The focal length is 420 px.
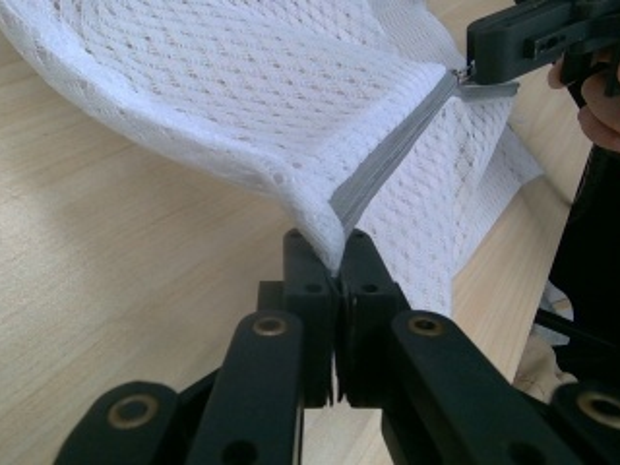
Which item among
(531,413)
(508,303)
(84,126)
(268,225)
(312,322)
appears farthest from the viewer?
(508,303)

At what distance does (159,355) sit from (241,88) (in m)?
0.105

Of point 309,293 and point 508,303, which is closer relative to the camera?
point 309,293

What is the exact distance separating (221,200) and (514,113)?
1.006 ft

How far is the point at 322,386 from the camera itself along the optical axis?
0.079 m

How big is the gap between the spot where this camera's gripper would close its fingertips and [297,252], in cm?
1.9

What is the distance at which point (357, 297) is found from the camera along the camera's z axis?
0.078 metres

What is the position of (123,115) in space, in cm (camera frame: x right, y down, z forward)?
(-4.4, -2.8, 9.6)

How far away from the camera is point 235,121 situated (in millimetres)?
158

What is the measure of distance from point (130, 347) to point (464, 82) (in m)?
0.185

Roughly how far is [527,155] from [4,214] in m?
0.356

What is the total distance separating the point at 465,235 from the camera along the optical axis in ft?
0.812

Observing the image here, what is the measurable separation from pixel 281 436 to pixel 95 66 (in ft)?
0.347

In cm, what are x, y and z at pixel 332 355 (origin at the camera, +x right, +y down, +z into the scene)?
(0.4, 2.4, 8.1)

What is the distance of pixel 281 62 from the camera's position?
0.179 metres

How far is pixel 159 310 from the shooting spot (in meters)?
0.124

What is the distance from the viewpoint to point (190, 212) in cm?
14.1

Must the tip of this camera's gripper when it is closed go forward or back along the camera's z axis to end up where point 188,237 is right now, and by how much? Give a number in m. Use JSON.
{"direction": "forward", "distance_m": 0.024}

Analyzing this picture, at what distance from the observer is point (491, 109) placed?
0.753ft

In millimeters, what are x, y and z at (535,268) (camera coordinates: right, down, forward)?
(155, 25, 300)

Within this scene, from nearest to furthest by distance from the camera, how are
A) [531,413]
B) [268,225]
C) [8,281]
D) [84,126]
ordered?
[531,413]
[8,281]
[84,126]
[268,225]

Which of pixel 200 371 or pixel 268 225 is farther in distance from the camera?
pixel 268 225

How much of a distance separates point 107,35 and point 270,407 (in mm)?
129

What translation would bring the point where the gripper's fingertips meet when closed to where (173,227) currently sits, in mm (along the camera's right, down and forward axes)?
(-47, -9, 21)

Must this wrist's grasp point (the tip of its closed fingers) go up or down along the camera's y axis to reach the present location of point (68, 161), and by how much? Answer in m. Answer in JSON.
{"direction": "up", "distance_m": 0.029}

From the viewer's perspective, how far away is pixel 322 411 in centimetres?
15.0

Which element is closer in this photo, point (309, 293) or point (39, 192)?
point (309, 293)
